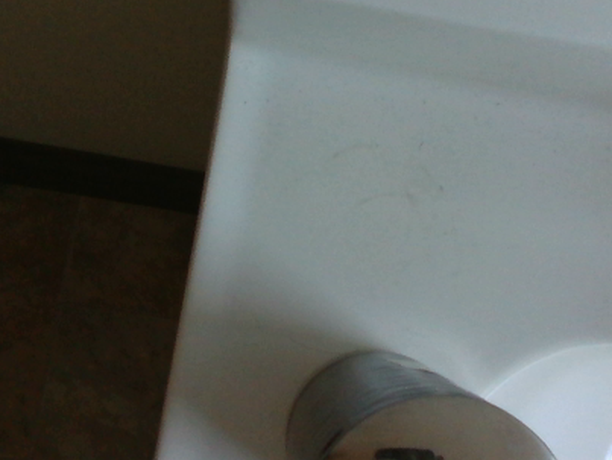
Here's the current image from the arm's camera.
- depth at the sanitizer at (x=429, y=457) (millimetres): 202
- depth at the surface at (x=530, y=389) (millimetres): 350
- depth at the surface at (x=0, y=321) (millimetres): 1165
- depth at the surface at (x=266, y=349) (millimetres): 342
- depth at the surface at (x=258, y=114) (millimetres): 343
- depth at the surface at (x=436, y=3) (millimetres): 290
